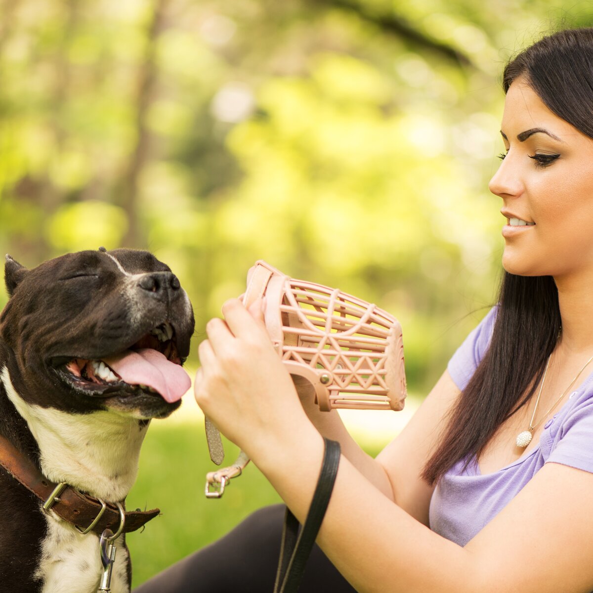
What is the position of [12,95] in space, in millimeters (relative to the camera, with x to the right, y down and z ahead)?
(-4681, -3320, 12273)

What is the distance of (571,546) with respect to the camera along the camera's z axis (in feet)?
5.39

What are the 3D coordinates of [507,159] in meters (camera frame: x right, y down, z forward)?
(0.59, -0.38, 2.09)

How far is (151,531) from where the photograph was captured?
395 cm

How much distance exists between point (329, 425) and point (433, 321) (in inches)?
878

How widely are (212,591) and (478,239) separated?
821cm

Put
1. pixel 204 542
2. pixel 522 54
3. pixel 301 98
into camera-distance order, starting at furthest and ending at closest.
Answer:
pixel 301 98, pixel 204 542, pixel 522 54

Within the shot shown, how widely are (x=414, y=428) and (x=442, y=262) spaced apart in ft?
54.6

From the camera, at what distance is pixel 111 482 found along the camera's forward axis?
2240 millimetres

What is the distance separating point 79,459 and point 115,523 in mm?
216

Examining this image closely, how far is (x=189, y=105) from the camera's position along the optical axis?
63.9ft

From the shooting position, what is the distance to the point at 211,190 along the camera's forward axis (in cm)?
2153

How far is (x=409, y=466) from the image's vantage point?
246cm

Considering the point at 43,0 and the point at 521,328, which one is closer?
the point at 521,328

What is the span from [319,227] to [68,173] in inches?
189

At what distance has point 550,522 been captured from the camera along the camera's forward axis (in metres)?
1.65

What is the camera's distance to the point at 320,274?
61.3 ft

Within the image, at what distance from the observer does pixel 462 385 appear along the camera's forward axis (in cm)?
253

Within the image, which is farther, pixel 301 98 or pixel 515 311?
pixel 301 98

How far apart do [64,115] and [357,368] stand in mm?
12428

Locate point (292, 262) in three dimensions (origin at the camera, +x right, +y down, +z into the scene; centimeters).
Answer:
(-10, -90, 1969)

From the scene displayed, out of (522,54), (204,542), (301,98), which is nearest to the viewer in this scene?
(522,54)

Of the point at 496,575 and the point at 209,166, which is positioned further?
the point at 209,166
